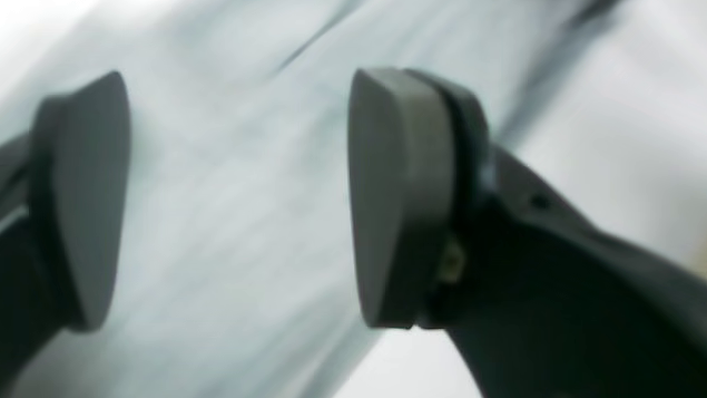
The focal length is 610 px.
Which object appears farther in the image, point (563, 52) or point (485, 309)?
point (563, 52)

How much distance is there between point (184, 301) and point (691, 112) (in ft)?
0.87

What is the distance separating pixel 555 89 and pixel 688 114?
0.249ft

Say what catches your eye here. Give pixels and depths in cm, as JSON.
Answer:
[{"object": "blurred T-shirt", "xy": [253, 29], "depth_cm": 23.8}]

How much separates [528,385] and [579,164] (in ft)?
0.78

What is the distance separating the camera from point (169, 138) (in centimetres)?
22.6

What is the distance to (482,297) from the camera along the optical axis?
93 mm

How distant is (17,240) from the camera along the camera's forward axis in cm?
7.7

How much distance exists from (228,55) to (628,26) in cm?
20.4

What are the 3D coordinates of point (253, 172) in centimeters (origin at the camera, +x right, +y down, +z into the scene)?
(-4.0, -1.1, 23.8)

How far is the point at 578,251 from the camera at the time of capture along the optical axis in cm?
7.5

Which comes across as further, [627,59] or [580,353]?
[627,59]

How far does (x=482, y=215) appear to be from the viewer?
0.09 metres

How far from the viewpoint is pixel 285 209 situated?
241 millimetres

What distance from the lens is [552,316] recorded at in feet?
0.26

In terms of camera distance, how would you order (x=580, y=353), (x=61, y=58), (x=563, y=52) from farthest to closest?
1. (x=563, y=52)
2. (x=61, y=58)
3. (x=580, y=353)

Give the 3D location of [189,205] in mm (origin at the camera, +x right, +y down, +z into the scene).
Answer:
(-64, 3, 229)

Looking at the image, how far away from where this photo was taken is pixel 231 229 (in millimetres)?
234
